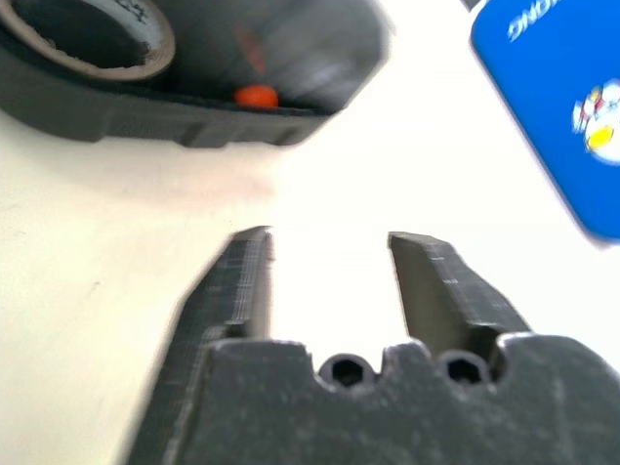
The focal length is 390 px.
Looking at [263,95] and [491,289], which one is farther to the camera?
[263,95]

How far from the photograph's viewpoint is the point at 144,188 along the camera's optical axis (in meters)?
0.136

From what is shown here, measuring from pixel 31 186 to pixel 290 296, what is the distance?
9.3 cm

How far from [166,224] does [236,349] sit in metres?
0.090

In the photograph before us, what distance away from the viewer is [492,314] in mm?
67

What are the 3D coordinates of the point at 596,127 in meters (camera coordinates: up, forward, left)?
(0.107, 0.396, -0.293)

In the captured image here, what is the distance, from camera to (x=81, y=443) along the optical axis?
0.094 meters

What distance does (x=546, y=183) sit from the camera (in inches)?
17.30

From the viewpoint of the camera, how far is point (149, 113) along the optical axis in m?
0.128

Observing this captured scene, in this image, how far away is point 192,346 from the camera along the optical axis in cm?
6.3

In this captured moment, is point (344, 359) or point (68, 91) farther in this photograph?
point (68, 91)

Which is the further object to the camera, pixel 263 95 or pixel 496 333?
pixel 263 95

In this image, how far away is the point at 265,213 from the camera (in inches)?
6.52

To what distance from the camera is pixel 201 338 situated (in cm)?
6.3

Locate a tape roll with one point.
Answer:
(91, 32)

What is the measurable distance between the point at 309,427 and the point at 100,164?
0.118m

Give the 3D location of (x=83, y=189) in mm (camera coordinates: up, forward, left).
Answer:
(14, 122, 72)

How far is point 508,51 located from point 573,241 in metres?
0.235
